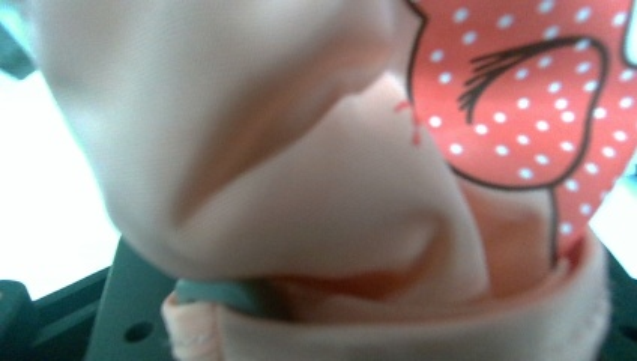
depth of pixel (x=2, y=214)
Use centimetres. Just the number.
26.4
